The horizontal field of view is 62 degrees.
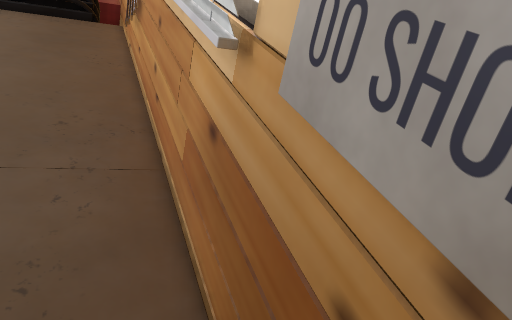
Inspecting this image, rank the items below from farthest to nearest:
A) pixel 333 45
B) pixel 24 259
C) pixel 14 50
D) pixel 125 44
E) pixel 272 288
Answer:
pixel 125 44
pixel 14 50
pixel 24 259
pixel 272 288
pixel 333 45

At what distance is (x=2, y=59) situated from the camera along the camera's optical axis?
1289 millimetres

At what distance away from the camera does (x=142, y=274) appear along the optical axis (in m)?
0.625

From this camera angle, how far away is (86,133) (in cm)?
97.9

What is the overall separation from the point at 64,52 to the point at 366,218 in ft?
4.798

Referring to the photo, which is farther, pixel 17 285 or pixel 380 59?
pixel 17 285

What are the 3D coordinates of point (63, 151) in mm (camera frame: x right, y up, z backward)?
(-398, 18, -887)

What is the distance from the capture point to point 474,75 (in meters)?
0.194

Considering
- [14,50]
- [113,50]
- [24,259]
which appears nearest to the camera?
[24,259]

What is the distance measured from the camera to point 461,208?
0.651 feet

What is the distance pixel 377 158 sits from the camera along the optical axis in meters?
0.255

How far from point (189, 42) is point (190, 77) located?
0.062 m

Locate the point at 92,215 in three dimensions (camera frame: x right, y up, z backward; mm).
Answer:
(-275, -93, -722)

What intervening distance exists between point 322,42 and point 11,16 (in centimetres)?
183.8

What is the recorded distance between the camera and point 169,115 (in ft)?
2.902

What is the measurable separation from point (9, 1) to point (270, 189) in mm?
1887

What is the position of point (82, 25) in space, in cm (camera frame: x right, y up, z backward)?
(-75.0, 58.1, -185.4)

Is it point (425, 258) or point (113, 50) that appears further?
point (113, 50)

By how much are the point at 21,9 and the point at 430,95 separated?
2.046m

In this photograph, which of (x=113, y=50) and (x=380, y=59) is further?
(x=113, y=50)

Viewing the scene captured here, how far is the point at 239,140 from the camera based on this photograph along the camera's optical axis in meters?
0.489

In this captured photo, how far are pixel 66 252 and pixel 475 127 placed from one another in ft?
1.970

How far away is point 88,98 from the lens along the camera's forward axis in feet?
3.806
